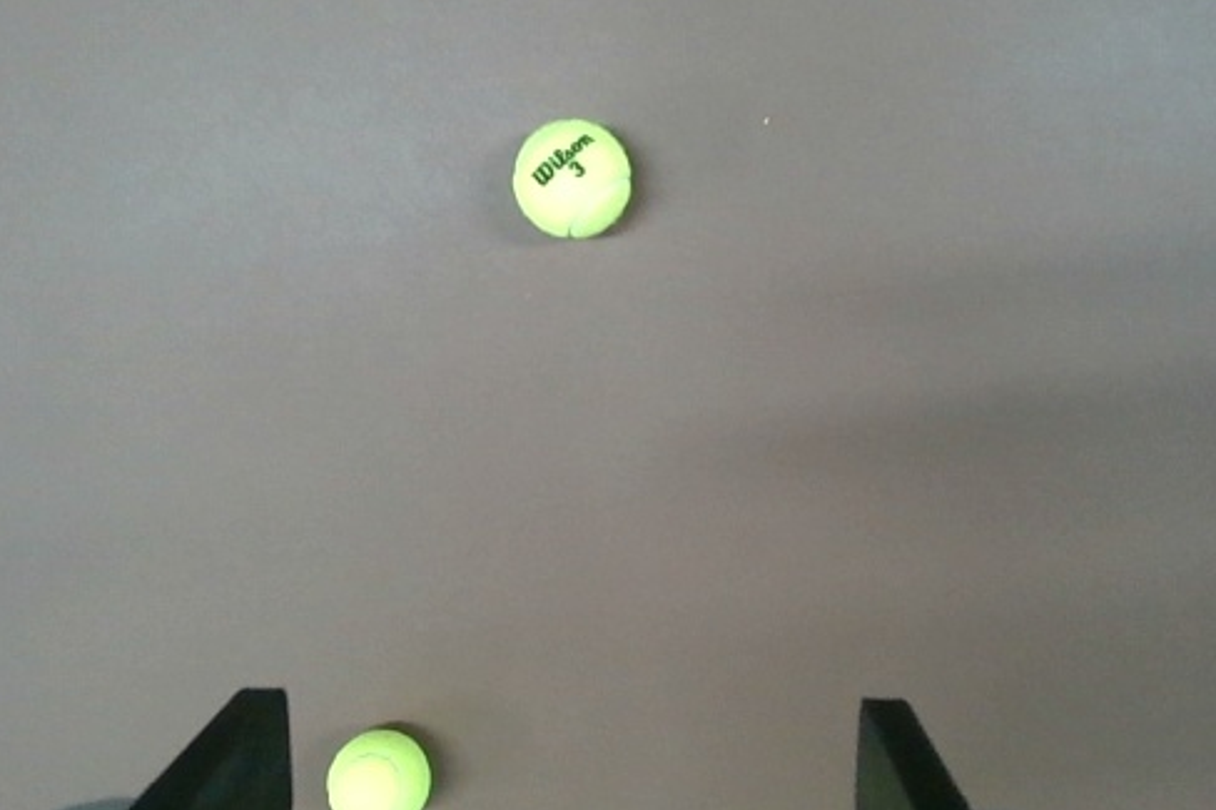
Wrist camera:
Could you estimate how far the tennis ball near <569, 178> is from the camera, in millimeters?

~543 millimeters

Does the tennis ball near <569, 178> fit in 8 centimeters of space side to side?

Yep

